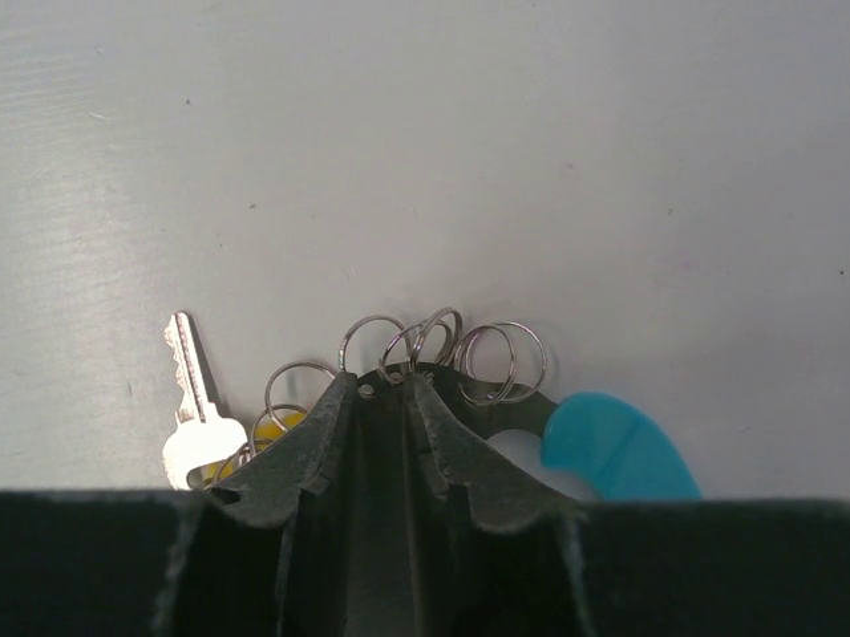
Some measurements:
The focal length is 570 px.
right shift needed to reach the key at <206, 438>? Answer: no
